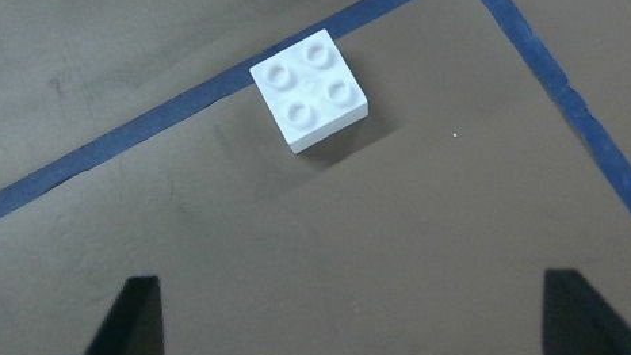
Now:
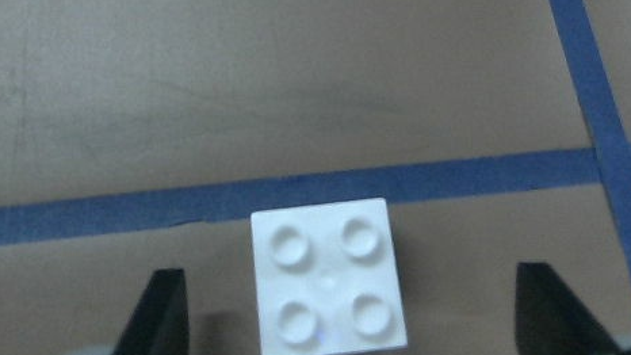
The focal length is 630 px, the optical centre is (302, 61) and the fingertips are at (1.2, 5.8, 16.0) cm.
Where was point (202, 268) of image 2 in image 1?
[234, 123]
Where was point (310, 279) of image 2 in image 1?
[298, 89]
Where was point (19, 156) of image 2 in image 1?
[92, 106]
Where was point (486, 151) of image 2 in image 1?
out of view
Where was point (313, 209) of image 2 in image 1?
[285, 51]
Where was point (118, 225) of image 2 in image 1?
[173, 119]
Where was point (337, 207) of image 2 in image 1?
[299, 44]
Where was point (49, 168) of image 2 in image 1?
[115, 105]
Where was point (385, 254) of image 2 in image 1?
[336, 58]
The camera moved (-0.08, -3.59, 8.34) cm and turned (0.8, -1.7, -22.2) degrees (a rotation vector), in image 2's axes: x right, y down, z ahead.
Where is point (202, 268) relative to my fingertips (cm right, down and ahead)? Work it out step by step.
In image 1: (234, 123)
Lens distortion: small
With the camera's turn undone = (234, 123) rotated by (-0.8, 1.7, 22.2) degrees = (232, 105)
Parallax in y = 105 − 268 = -163 px
Pixels from centre = 105 − 61 = 44 px
Depth = (focal length × move down − pixels from centre × move ahead) ÷ parallax = (630 × (-3.59) − 44 × 8.34) ÷ (-163) = (-2261.7 − 366.96) ÷ (-163) = -2628.66 ÷ (-163) = 16.1 cm
Right of the camera = (x − centre x) × depth ÷ focal length = (202 − 302) × 16.1 ÷ 630 = -2.6 cm
Down from the camera = (y − centre y) × depth ÷ focal length = (268 − 61) × 16.1 ÷ 630 = 5.3 cm
From the fingertips = (right, down, depth) − fingertips = (-2.6, 5.3, 16.1) − (1.2, 5.8, 16.0) = (-3.8, -0.5, 0.1) cm
Between the fingers? maybe
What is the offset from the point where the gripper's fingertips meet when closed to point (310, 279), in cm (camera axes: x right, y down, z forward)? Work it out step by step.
In image 1: (298, 89)
Lens distortion: small
With the camera's turn undone = (298, 89) rotated by (-0.8, 1.7, 22.2) degrees = (304, 98)
Parallax in y = 98 − 279 = -181 px
Pixels from centre = 98 − 61 = 37 px
Depth = (focal length × move down − pixels from centre × move ahead) ÷ parallax = (630 × (-3.59) − 37 × 8.34) ÷ (-181) = (-2261.7 − 308.58) ÷ (-181) = -2570.28 ÷ (-181) = 14.2 cm
Right of the camera = (x − centre x) × depth ÷ focal length = (310 − 302) × 14.2 ÷ 630 = 0.2 cm
Down from the camera = (y − centre y) × depth ÷ focal length = (279 − 61) × 14.2 ÷ 630 = 4.9 cm
From the fingertips = (right, down, depth) − fingertips = (0.2, 4.9, 14.2) − (1.2, 5.8, 16.0) = (-1.0, -0.9, -1.8) cm
Between the fingers? maybe
